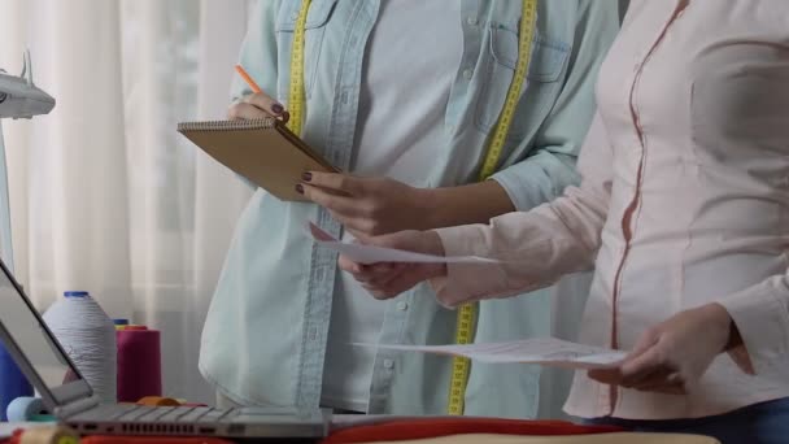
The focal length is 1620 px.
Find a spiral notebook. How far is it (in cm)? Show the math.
Pixel: (258, 152)
Opposite edges: (178, 123), (336, 172)
Size in the image = √((336 − 178)² + (172 − 123)²) = 165 px
True size ≈ 20.7 cm
Depth = focal length × true size / size in the image = 1620 × 20.7 / 165 = 203.2 cm
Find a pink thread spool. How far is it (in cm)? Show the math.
Pixel: (139, 364)
Opposite edges: (138, 400), (139, 326)
Size in the image = √((139 − 138)² + (400 − 326)²) = 74 px
True size ≈ 10.3 cm
Depth = focal length × true size / size in the image = 1620 × 10.3 / 74 = 225.5 cm
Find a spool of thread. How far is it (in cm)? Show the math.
Pixel: (87, 340)
Opposite edges: (65, 292), (114, 401)
Size in the image = √((114 − 65)² + (401 − 292)²) = 120 px
True size ≈ 15.3 cm
Depth = focal length × true size / size in the image = 1620 × 15.3 / 120 = 206.6 cm
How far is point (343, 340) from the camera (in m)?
2.175
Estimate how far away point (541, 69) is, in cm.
221.6
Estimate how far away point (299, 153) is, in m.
2.012
